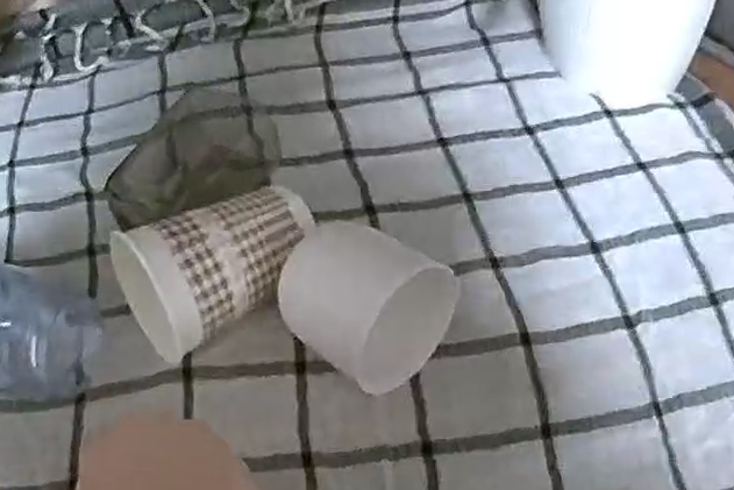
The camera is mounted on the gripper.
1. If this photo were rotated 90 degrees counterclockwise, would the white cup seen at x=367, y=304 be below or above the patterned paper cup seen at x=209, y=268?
above
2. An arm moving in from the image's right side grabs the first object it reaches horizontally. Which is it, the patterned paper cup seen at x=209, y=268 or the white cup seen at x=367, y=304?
the white cup
